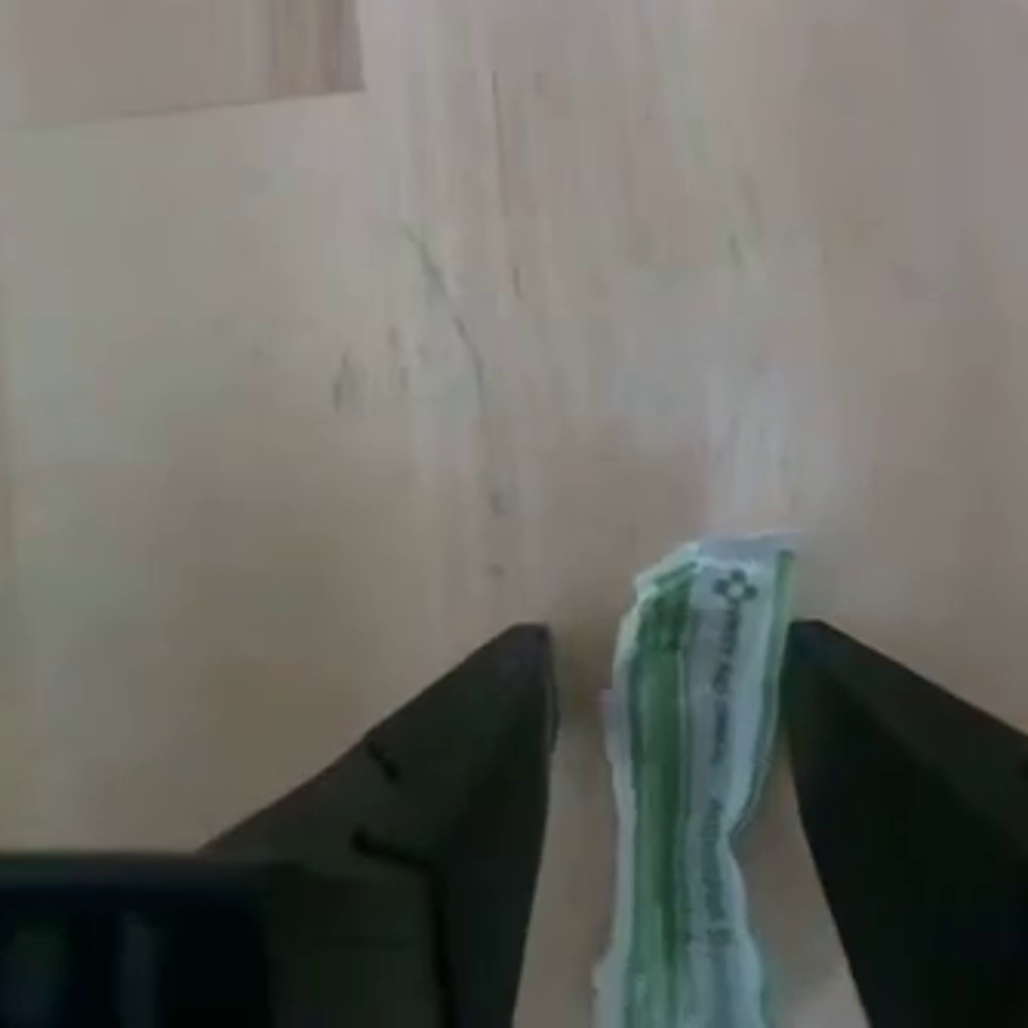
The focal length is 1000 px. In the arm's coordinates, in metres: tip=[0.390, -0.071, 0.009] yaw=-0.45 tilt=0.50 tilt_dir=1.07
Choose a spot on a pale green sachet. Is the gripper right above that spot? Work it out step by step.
Pale green sachet: at (703, 724)
Where the gripper would land: (664, 659)
Offset right in the image ≈ 0.003 m
Offset up in the image ≈ -0.006 m
Image right, in the arm's axes = (cos(yaw), sin(yaw)) = (cos(-0.45), sin(-0.45)) = (0.900, -0.435)
Image up, in the arm's axes = (-sin(yaw), cos(yaw)) = (0.435, 0.900)
Move = offset right · image right + offset up · image up = 0.003 · (0.900, -0.435) + (-0.006) · (0.435, 0.900) = (0.000, -0.007) m
New position = tip + move = (0.390, -0.071) + (0.000, -0.007) = (0.390, -0.078) m
Distance to move = √(0.000² + (-0.007)²) = 0.007 m
Lined up (within 0.02 m)? 0.007 < 0.02, so yes
